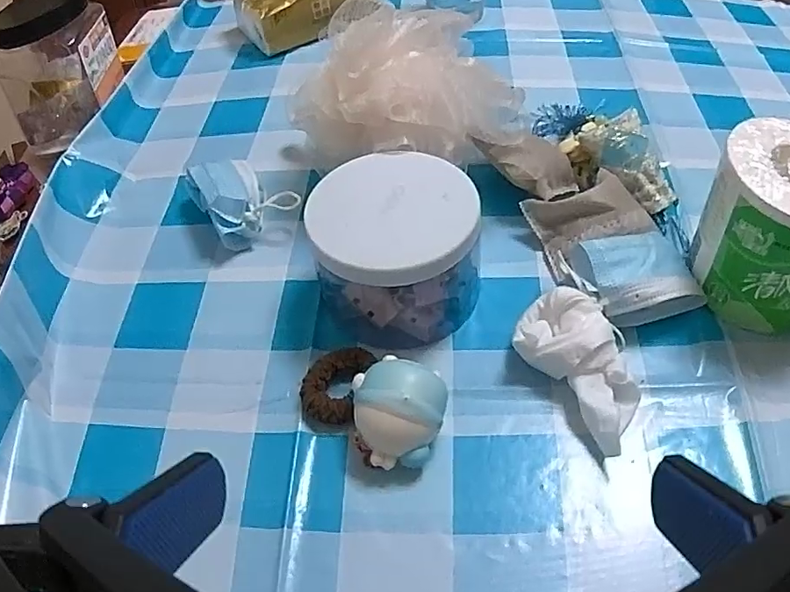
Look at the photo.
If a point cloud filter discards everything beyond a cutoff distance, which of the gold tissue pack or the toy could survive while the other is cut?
the toy
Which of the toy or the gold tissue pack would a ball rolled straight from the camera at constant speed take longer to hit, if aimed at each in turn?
the gold tissue pack
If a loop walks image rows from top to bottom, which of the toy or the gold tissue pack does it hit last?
the toy
